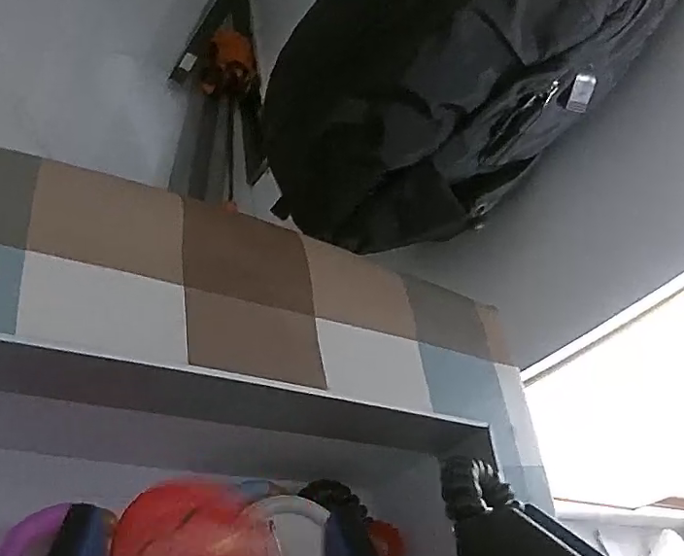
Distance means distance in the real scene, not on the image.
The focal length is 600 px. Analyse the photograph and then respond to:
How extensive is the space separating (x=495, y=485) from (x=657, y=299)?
1.070ft

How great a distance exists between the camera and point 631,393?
540mm

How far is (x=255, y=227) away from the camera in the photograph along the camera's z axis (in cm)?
27.4

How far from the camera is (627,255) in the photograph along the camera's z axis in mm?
420

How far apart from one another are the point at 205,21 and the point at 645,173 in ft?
2.610

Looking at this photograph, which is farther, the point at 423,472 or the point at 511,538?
the point at 423,472

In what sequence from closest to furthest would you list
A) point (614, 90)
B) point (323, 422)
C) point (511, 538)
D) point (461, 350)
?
point (511, 538), point (323, 422), point (461, 350), point (614, 90)

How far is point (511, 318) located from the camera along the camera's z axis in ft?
1.629

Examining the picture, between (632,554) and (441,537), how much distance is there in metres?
1.300

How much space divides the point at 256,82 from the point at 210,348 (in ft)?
3.082

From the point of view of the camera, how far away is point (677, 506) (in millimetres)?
1235

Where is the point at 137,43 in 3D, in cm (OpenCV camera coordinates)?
(-37.4, -47.6, 107.2)

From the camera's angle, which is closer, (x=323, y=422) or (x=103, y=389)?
(x=103, y=389)

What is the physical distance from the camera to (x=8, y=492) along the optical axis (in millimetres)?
139

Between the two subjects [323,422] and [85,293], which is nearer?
[323,422]

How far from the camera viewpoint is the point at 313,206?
53.6cm

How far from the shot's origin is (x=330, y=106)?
493 mm

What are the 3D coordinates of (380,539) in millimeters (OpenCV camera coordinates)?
(16, 88, 192)

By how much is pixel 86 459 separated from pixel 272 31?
1.095 meters

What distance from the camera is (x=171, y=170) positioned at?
0.915 meters

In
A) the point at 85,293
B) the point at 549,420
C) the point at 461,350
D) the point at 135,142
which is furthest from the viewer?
the point at 135,142

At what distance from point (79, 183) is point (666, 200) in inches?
15.40

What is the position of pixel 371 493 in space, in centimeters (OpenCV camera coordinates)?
(1.3, 8.1, 21.8)
